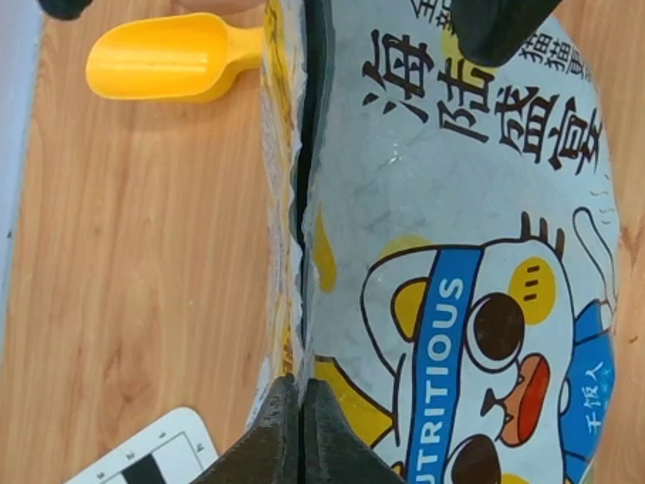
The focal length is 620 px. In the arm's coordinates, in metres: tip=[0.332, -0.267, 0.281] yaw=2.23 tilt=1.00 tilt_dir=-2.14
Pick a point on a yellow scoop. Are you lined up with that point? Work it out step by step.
Yellow scoop: pixel (162, 58)
Spot straight below the gripper: (359, 379)
Offset right in the picture ≈ -0.221 m
Offset up in the picture ≈ 0.208 m
Picture right, in the arm's axes = (cos(yaw), sin(yaw)) = (cos(2.23), sin(2.23)) = (-0.612, 0.790)
Picture up, in the arm's axes = (-sin(yaw), cos(yaw)) = (-0.790, -0.612)
Move = offset right * picture right + offset up * picture up = -0.221 * (-0.612, 0.790) + 0.208 * (-0.790, -0.612) = (-0.029, -0.302) m
New position = tip + move = (0.332, -0.267) + (-0.029, -0.302) = (0.303, -0.569) m
Length of the move = sqrt((-0.029)^2 + (-0.302)^2) = 0.303 m
Lined up (within 0.02 m)? 0.303 >= 0.02, so no
